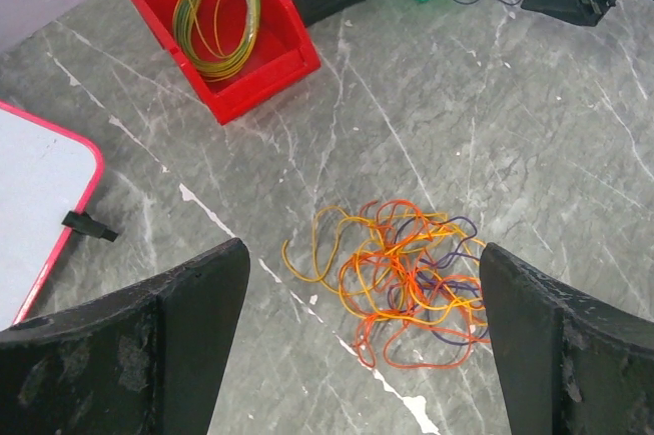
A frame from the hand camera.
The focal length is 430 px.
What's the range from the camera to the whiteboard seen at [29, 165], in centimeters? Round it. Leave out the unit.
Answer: 35
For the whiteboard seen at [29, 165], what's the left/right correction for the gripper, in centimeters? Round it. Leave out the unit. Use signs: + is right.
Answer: -28
